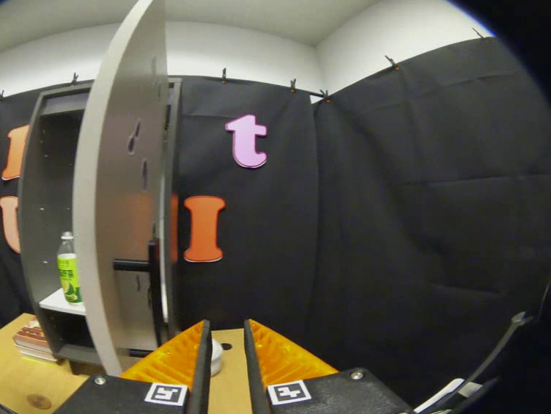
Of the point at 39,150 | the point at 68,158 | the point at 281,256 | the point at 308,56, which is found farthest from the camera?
the point at 308,56

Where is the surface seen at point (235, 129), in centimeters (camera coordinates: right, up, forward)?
(-18.0, 43.1, 108.0)

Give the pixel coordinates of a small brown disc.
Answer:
(39,401)

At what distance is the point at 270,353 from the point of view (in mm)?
94

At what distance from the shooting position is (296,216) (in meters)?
1.160

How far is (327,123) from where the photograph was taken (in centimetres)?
124.4

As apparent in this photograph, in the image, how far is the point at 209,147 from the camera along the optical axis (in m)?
1.017

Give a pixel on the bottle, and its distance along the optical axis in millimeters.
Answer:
(68, 269), 394 millimeters

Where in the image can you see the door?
[112, 203]

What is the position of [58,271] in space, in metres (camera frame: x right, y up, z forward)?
(-0.660, -0.231, 0.465)

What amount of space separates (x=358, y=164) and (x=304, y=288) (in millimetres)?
736

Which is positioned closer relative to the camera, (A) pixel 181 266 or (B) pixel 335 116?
(A) pixel 181 266

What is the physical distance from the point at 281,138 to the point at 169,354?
1.205 meters

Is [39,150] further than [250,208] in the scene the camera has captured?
No

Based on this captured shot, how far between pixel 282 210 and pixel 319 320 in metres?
0.657

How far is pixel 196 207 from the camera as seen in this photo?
961 millimetres

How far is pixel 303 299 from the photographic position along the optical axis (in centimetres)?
113.3

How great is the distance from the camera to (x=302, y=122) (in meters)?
1.251

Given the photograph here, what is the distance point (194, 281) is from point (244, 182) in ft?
1.843

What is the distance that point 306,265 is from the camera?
1.154m
